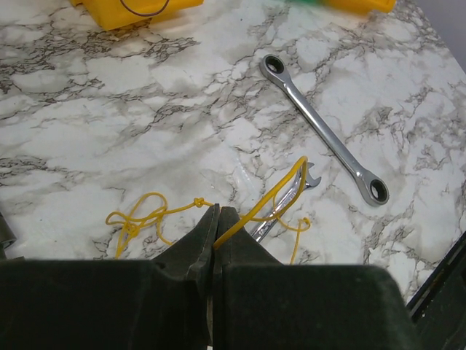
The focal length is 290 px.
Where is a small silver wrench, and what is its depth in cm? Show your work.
Pixel: (374, 191)
Endpoints: (263, 59), (384, 203)
Apparent span = sqrt((384 - 263)^2 + (203 - 59)^2) = 188 px
Real span: about 22.9 cm
Distance from the camera = focal length * real span / apparent span = 290 * 22.9 / 188 = 35.3 cm
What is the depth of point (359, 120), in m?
0.394
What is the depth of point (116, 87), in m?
0.267
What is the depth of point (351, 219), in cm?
32.9
